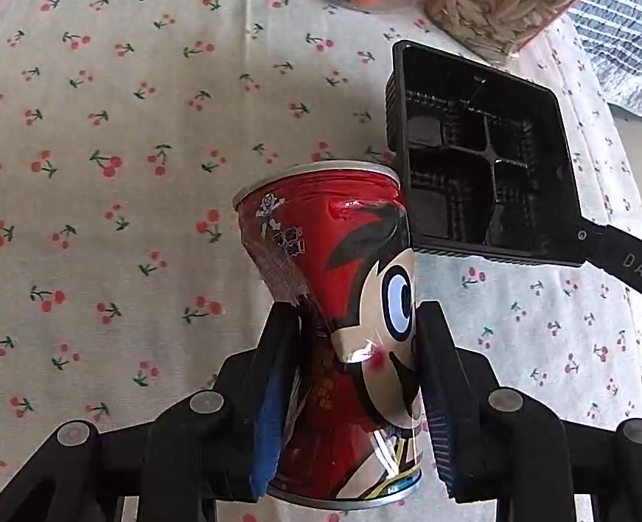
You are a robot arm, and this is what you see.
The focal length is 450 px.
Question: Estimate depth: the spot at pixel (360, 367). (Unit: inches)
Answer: Its depth is about 4.0 in.

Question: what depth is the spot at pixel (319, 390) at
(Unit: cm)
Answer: Around 10.3 cm.

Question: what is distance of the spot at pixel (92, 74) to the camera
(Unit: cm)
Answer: Approximately 21.4 cm.

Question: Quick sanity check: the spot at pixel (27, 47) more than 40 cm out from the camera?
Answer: Nope.

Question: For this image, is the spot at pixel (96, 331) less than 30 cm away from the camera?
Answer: Yep.

